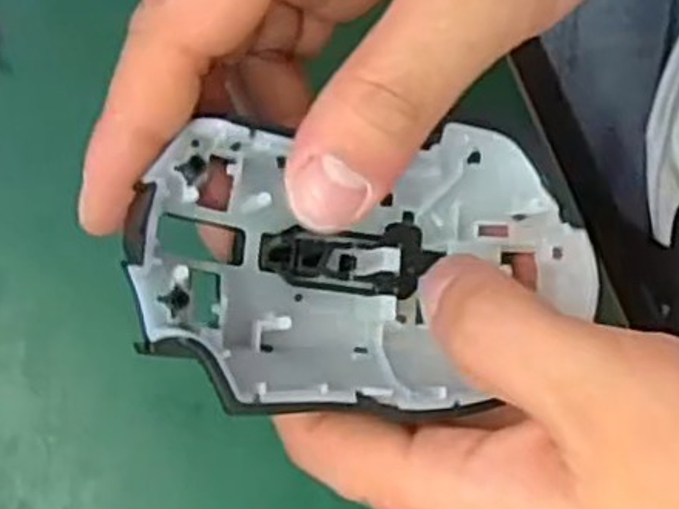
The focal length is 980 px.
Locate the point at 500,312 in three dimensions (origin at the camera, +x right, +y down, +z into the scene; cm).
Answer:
(3.5, 1.3, 21.6)

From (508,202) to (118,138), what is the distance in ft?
0.336

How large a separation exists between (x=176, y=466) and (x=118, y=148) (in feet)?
0.483

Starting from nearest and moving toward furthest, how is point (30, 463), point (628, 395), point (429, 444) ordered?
point (628, 395) → point (429, 444) → point (30, 463)

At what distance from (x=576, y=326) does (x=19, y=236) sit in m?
0.217

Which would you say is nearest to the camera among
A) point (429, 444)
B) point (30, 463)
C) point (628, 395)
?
point (628, 395)

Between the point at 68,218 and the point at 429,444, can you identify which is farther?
the point at 68,218

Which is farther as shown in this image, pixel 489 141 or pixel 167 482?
pixel 167 482

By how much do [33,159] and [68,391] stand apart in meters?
0.087

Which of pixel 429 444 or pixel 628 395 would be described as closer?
pixel 628 395

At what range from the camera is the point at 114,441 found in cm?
33.6

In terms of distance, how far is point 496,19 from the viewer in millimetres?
216

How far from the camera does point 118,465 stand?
33.5 centimetres

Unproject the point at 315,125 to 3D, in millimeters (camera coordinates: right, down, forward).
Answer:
(-5, -29, 222)

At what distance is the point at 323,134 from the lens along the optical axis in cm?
22.1

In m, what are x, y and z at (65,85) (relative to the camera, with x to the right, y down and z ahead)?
(-0.103, -0.064, 0.365)

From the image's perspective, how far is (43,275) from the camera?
347 millimetres

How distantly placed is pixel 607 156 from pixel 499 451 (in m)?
0.288

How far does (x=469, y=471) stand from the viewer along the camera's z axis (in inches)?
8.83

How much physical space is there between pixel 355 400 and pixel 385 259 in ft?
0.127

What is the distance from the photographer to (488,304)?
0.218 m

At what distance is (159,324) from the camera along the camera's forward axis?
22.4 cm

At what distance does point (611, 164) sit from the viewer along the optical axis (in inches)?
18.88
